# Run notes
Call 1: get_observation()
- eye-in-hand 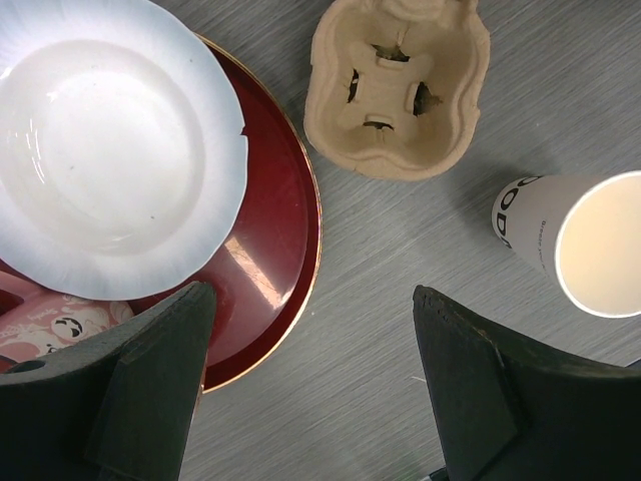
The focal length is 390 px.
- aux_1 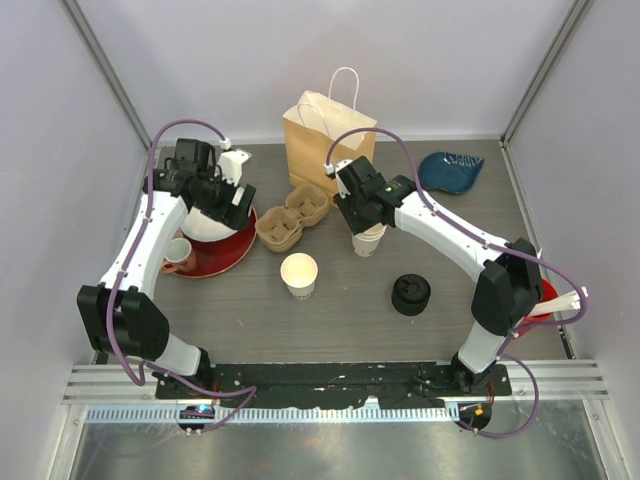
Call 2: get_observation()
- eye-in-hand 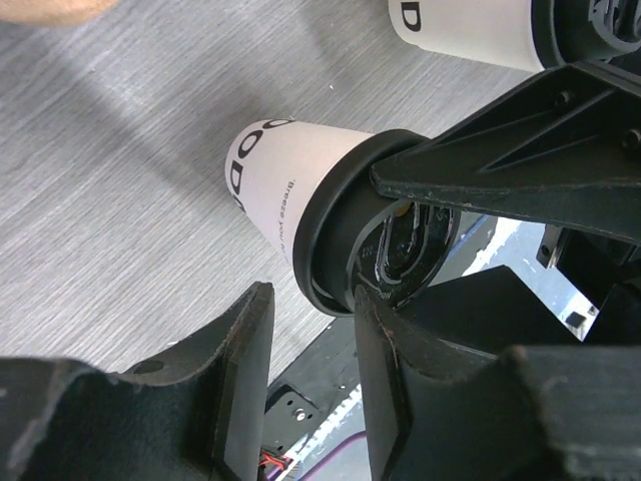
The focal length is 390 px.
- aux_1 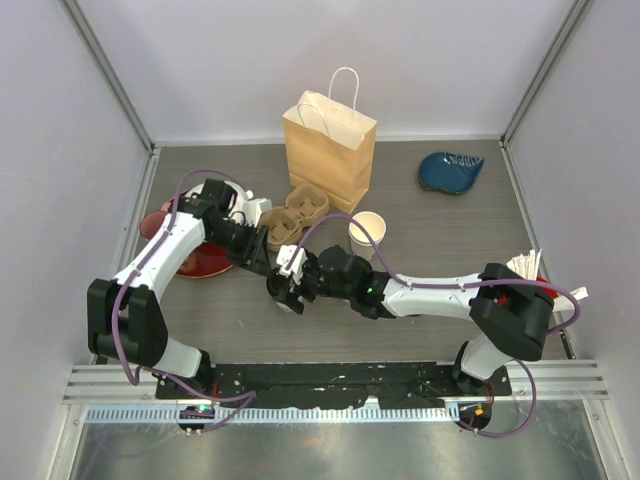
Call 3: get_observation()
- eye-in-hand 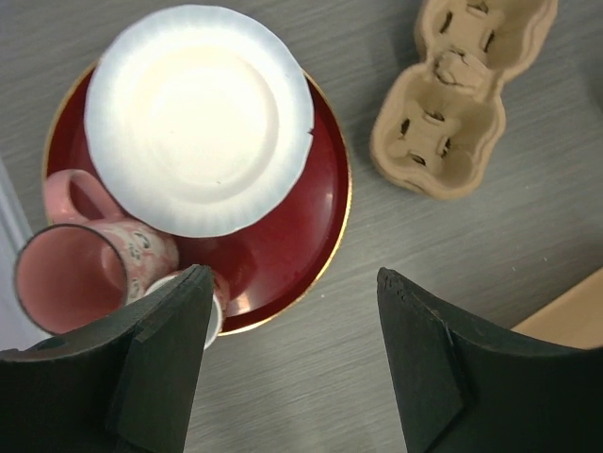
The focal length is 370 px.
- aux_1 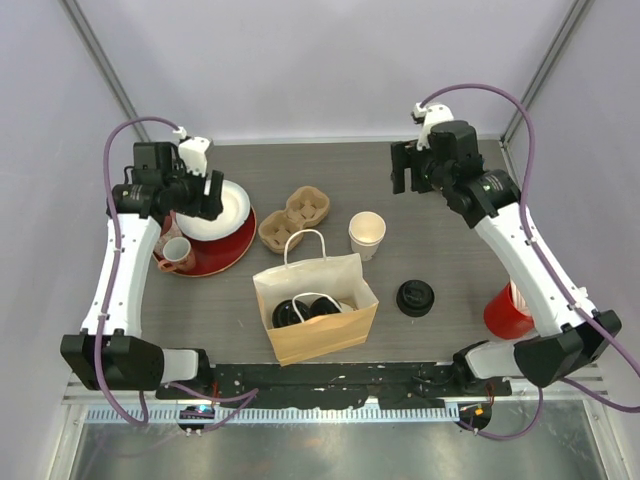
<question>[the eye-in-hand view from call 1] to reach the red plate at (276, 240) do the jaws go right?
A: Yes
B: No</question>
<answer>B</answer>
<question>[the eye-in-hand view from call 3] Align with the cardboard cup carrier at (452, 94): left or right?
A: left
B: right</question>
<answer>B</answer>
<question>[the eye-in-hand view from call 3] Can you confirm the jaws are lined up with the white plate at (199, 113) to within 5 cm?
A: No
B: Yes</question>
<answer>A</answer>
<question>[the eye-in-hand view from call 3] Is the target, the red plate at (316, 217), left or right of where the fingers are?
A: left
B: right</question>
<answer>B</answer>
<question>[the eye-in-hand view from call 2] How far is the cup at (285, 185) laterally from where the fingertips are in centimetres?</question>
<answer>Left: 1.1 cm.</answer>
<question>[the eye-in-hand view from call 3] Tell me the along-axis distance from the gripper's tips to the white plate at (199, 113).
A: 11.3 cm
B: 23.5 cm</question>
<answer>B</answer>
